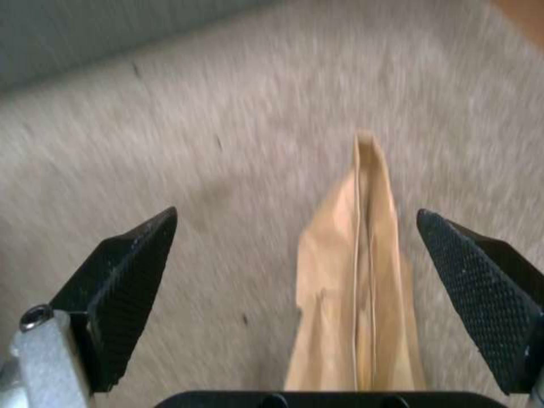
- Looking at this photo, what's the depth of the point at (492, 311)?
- 3.2 in.
